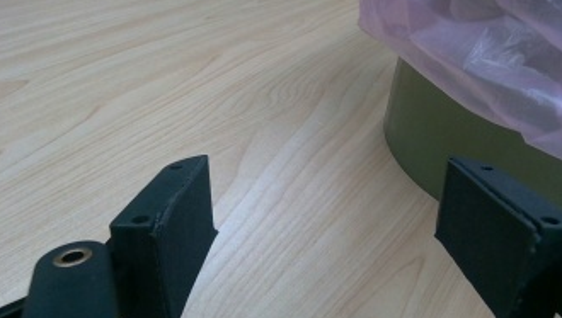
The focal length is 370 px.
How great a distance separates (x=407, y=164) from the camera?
237 millimetres

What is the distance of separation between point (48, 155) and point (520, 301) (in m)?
0.25

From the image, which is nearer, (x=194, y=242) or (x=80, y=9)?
(x=194, y=242)

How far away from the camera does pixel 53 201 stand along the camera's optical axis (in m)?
0.20

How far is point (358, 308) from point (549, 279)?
0.375 feet

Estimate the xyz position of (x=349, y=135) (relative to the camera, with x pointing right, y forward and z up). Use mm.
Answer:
(50, 265, 17)

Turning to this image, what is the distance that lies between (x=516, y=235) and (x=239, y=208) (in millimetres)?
157

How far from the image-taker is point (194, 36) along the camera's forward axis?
1.167 feet

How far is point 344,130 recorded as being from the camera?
0.27 m

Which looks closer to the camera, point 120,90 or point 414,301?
point 414,301

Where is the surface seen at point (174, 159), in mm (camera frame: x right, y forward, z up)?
(-66, 236, 0)

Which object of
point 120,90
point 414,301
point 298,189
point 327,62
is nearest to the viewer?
point 414,301

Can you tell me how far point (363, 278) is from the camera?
0.601ft

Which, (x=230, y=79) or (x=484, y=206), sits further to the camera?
(x=230, y=79)

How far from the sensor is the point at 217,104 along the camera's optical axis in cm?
28.0

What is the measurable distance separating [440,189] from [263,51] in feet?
0.67

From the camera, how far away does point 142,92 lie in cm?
28.3

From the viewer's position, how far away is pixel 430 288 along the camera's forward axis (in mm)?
181

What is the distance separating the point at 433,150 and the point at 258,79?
0.16 meters

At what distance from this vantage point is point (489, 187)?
83mm

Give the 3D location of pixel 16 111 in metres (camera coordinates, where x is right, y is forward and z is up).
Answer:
(-0.178, 0.257, 0.032)

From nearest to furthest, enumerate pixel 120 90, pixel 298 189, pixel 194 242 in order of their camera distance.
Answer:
1. pixel 194 242
2. pixel 298 189
3. pixel 120 90

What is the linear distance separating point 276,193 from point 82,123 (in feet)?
0.46
